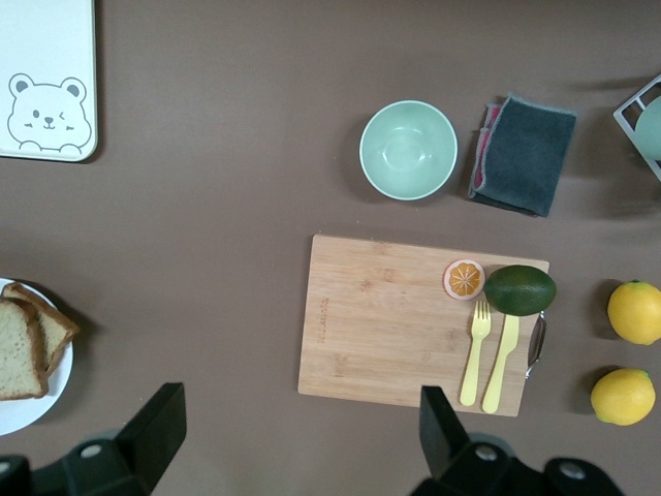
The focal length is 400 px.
<question>Would you say the cutting board at pixel column 386, row 335 is less than 60 cm from the gripper's fingertips?
(A) Yes
(B) No</question>
<answer>(A)</answer>
